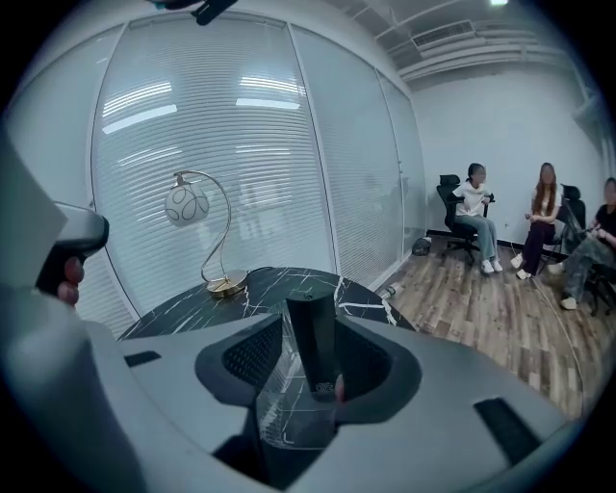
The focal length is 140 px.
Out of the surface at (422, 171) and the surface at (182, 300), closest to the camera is the surface at (182, 300).
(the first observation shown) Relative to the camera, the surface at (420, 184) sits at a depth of 1.611 metres.
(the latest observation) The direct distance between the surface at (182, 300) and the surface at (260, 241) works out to 0.395 metres.
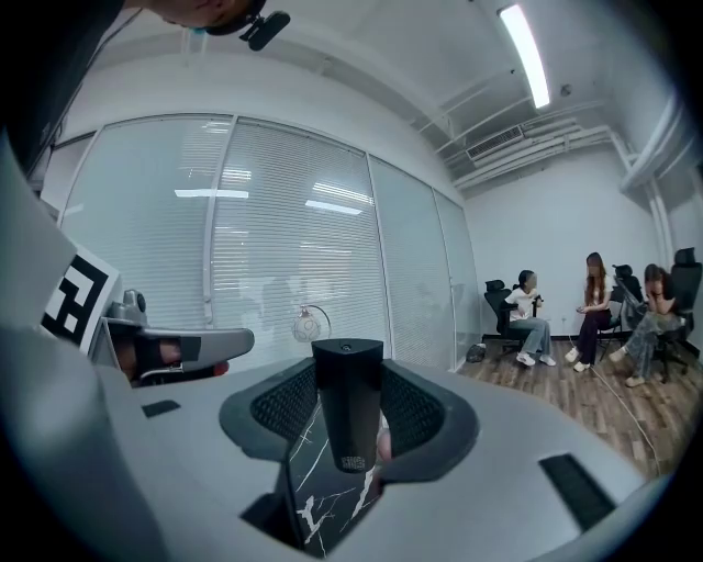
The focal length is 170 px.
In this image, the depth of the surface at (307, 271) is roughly 0.919 metres.
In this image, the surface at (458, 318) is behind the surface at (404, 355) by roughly 0.551 metres.
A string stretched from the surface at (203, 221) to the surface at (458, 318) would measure 2.448 metres.
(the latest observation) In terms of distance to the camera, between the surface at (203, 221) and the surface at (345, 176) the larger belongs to the surface at (345, 176).
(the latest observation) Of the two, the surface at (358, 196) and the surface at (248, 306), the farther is the surface at (358, 196).
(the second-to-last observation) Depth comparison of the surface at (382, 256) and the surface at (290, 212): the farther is the surface at (382, 256).
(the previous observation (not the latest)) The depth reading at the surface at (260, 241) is 0.644 metres.
